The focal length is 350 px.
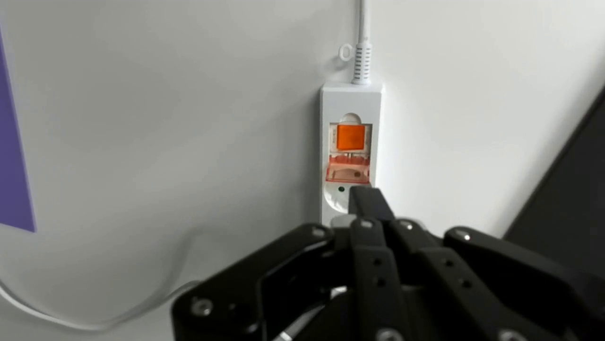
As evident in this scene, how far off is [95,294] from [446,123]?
47.0 cm

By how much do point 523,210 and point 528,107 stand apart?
96mm

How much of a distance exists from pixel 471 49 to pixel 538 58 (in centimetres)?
5.1

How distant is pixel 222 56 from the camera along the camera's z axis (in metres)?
0.30

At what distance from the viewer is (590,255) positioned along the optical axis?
0.32 meters

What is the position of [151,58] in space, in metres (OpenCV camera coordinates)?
(-0.139, -0.104, 0.316)

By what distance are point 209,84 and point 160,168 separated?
108 mm

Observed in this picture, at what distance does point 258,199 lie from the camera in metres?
0.35

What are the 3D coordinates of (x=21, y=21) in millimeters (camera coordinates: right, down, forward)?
(-264, -141, 324)

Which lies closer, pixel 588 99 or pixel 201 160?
pixel 588 99

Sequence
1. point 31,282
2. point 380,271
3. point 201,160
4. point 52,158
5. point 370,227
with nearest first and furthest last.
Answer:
point 380,271 < point 370,227 < point 201,160 < point 52,158 < point 31,282

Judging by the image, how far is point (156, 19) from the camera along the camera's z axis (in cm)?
30.2

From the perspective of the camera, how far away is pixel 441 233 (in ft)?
1.12

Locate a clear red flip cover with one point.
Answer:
[349, 174]

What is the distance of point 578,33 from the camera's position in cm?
25.8

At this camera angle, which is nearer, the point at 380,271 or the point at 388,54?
the point at 380,271

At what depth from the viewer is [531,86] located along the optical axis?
277 millimetres

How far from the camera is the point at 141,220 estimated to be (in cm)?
39.2
